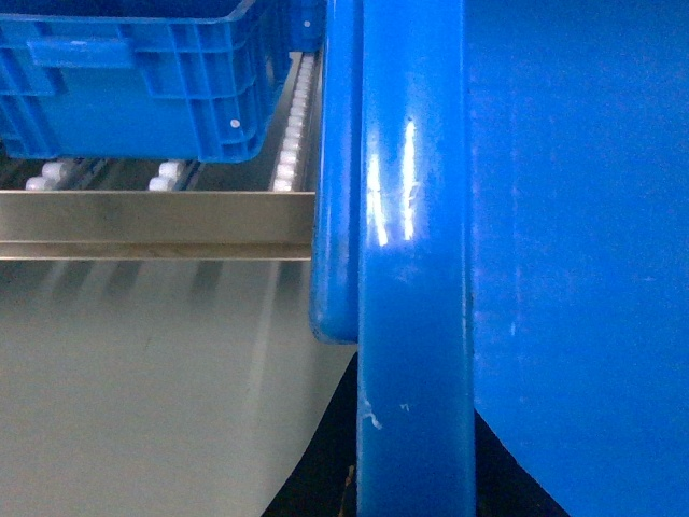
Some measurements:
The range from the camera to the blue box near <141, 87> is 471 mm.
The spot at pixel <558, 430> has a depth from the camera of 198 mm.
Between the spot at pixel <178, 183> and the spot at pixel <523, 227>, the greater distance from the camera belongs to the spot at pixel <178, 183>.
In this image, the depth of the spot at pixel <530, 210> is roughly 219 mm.
